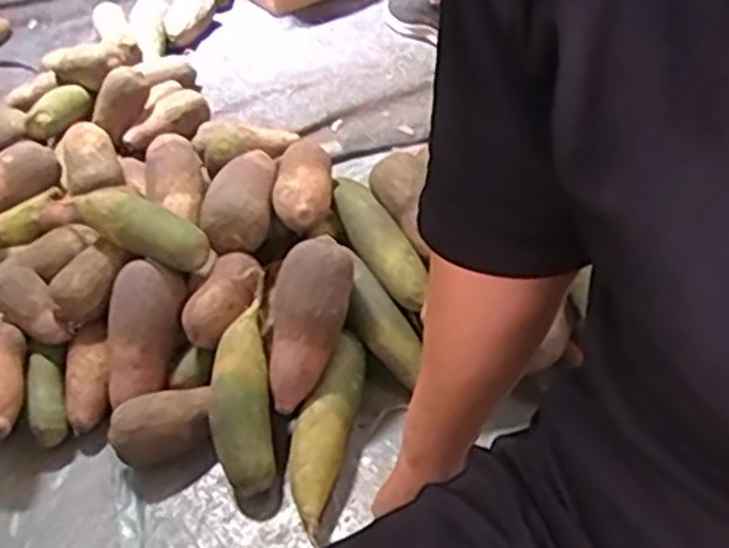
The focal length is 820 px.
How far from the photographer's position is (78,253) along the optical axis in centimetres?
96.9

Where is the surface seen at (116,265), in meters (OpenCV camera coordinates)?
(-0.282, -0.010, 0.934)

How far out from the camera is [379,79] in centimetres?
145.4

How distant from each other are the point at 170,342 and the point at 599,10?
0.753 metres

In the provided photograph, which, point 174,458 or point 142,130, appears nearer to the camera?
point 174,458

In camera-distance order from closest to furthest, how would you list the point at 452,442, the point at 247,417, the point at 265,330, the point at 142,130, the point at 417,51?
the point at 452,442, the point at 247,417, the point at 265,330, the point at 142,130, the point at 417,51

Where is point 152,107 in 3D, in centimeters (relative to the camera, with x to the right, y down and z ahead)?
(-34.9, -27.4, 135.5)

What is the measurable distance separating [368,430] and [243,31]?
1.112 metres

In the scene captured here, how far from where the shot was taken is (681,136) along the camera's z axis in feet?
0.703

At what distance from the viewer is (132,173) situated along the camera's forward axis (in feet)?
3.885

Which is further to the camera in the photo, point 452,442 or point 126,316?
point 126,316

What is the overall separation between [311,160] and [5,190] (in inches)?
17.85

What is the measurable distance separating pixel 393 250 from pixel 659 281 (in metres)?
0.671

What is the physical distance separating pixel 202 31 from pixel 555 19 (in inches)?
61.42

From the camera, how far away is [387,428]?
85.6 centimetres

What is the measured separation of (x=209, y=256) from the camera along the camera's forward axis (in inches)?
35.81

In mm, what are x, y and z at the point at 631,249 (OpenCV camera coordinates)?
(81, -8, 247)

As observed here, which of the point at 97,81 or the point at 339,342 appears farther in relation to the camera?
the point at 97,81

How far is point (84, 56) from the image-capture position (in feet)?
4.723

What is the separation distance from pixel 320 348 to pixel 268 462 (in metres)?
0.124

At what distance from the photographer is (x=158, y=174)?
1.003 m

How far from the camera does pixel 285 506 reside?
805 mm

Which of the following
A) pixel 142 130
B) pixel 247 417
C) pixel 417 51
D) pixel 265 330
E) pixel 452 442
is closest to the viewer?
pixel 452 442
